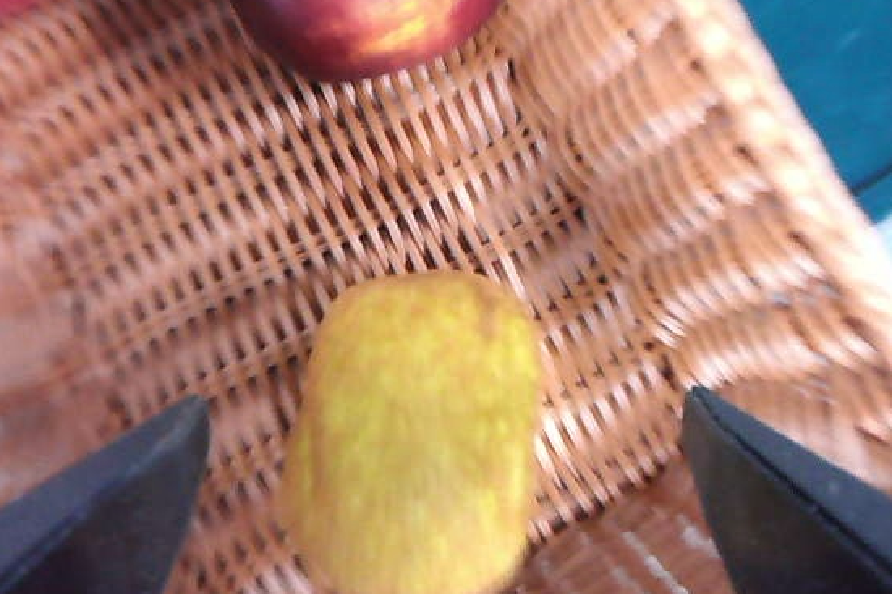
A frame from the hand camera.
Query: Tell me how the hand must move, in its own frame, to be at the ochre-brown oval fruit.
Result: 0.008 m left, 0.014 m down, 0.012 m forward.
